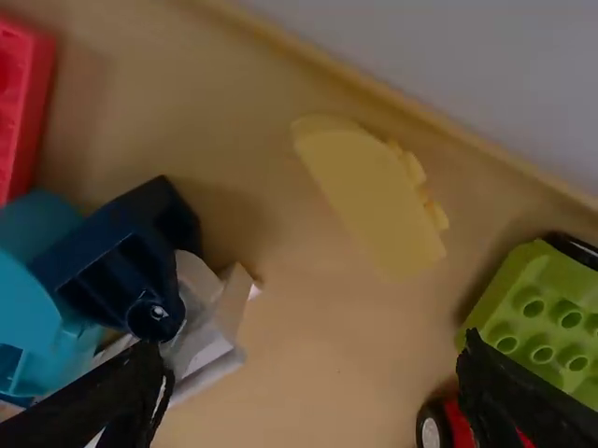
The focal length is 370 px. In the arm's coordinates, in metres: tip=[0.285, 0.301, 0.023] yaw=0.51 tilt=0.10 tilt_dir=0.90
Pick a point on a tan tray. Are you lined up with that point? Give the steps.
Tan tray: at (173, 88)
Going straight down, the gripper lands at: (297, 269)
Gap right in the image ≈ -0.036 m
Gap up in the image ≈ 0.065 m
Image right, in the arm's axes = (cos(yaw), sin(yaw)) = (cos(0.51), sin(0.51)) = (0.873, 0.488)
Image up, in the arm's axes = (-sin(yaw), cos(yaw)) = (-0.488, 0.873)
Move = gap right * image right + gap up * image up = -0.036 * (0.873, 0.488) + 0.065 * (-0.488, 0.873) = (-0.063, 0.039) m
New position = tip + move = (0.285, 0.301) + (-0.063, 0.039) = (0.222, 0.340) m
Length of the move = sqrt((-0.063)^2 + 0.039^2) = 0.074 m
Lined up (within 0.02 m)? 0.074 >= 0.02, so no
